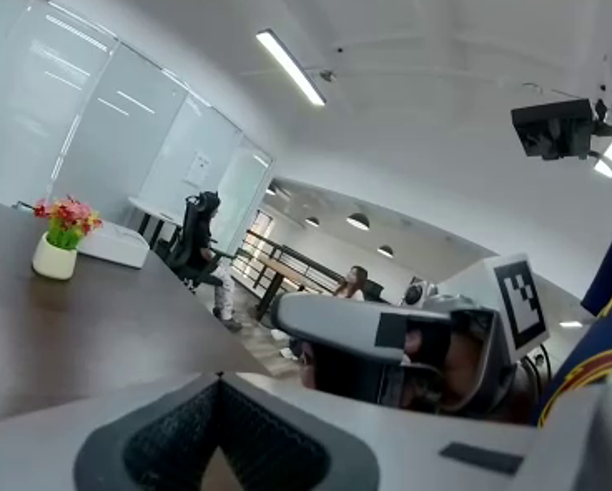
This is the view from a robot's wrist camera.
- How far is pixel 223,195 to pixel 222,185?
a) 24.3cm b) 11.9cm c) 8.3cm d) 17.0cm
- d
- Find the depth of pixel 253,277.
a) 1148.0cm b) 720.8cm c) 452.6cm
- c
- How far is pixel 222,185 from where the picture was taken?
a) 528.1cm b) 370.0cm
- b
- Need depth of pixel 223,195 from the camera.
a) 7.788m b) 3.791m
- b
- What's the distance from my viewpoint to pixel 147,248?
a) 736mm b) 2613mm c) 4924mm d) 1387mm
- a
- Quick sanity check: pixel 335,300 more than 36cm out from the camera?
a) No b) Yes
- a
